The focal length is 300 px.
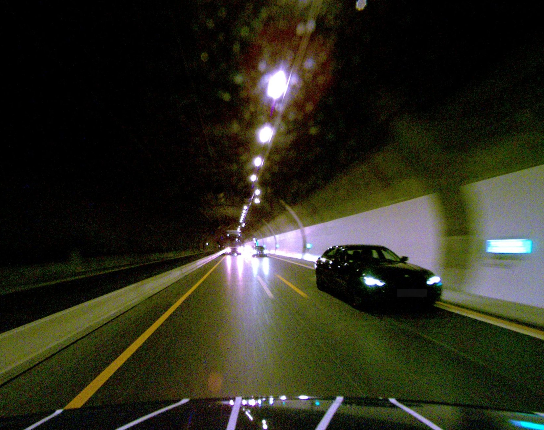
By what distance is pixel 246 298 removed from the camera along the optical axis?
8.96m

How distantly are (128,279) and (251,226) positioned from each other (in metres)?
61.2

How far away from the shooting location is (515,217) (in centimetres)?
774

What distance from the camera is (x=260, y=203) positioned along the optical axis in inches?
1503

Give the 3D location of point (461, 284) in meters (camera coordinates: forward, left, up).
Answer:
(9.10, -5.38, -2.03)

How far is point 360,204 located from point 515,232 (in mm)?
8000

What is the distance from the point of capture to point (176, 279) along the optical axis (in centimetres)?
1243

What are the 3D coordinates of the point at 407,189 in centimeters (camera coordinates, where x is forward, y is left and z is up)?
(1143, -473, 84)

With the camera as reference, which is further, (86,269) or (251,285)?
(86,269)

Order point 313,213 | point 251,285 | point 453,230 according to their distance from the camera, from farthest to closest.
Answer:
point 313,213
point 251,285
point 453,230

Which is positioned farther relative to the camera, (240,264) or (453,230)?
(240,264)

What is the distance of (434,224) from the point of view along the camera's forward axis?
1059cm

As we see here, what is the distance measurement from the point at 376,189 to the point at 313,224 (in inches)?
482

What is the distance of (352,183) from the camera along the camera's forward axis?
589 inches

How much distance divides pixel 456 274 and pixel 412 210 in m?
3.00

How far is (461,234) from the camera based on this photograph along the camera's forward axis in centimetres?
942

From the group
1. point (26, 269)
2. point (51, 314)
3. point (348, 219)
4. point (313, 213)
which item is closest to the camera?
point (51, 314)

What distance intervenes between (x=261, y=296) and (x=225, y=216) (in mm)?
60793

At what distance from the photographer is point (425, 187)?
10.4 metres

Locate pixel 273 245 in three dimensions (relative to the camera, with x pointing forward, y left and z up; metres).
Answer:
(53.43, 0.00, -5.54)

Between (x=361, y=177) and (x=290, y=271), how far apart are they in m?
6.68

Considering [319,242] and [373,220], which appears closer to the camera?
[373,220]

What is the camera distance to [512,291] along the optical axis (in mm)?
7514
